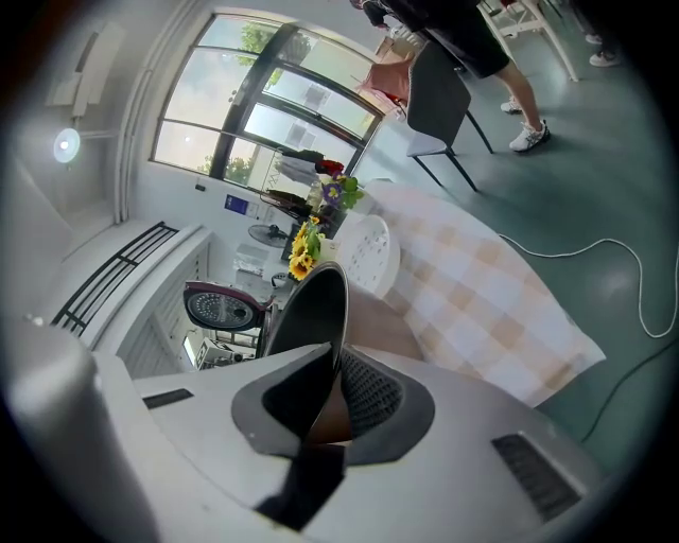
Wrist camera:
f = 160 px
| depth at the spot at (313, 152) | 2.4 meters |
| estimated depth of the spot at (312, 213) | 2.8 meters |
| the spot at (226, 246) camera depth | 3.1 meters |
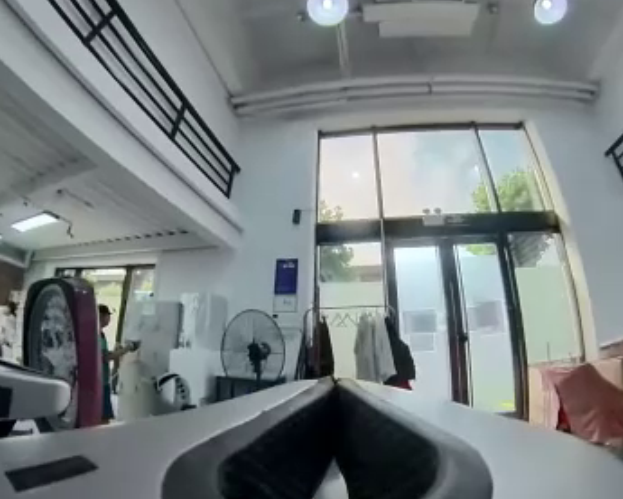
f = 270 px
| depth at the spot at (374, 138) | 4.1 meters |
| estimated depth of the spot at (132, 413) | 2.8 meters |
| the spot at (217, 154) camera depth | 3.7 meters |
